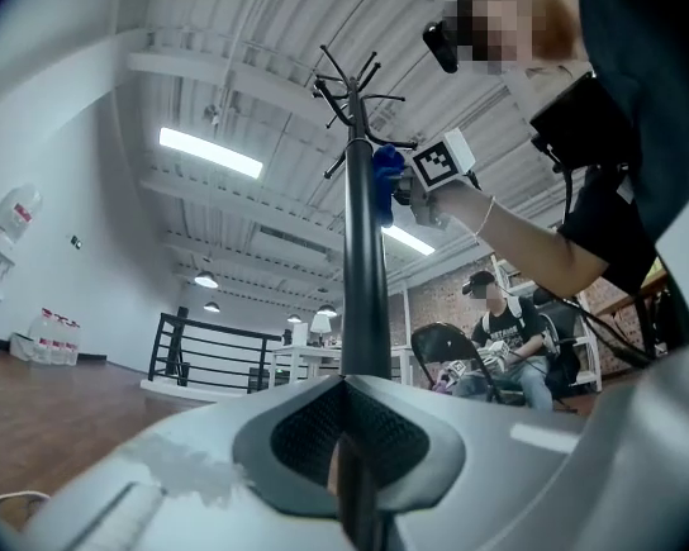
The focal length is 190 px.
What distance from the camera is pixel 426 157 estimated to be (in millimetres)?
239

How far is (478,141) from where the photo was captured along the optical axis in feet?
6.130

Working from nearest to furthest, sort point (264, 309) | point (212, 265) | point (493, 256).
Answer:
point (493, 256)
point (212, 265)
point (264, 309)

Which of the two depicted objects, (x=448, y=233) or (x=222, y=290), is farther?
(x=222, y=290)

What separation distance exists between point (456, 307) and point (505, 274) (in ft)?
3.450

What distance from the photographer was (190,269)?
479.4 centimetres

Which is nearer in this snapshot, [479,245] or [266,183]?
[266,183]

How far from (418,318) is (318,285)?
2.668m

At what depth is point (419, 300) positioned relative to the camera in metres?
3.951

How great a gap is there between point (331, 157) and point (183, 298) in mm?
5812

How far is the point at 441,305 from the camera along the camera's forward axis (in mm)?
3518

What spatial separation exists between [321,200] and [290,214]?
61.9 cm

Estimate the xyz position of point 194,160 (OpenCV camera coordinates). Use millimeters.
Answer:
(-2120, -1660, 2066)

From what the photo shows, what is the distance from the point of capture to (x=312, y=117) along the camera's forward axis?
59.59 inches

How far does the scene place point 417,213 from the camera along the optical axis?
324 millimetres

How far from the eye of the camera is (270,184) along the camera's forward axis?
8.483ft

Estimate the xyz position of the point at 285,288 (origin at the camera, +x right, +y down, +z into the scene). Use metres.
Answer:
(-1.912, 0.413, 6.066)

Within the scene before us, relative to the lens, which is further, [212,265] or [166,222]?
[212,265]

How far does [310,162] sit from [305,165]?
0.083 m

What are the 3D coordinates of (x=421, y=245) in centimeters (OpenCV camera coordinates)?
(120.1, -47.8, 289.3)

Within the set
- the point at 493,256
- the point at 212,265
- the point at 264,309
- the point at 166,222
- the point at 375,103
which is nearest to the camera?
the point at 375,103

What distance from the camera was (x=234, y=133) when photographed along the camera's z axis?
6.049 ft

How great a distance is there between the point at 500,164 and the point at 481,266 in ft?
5.685
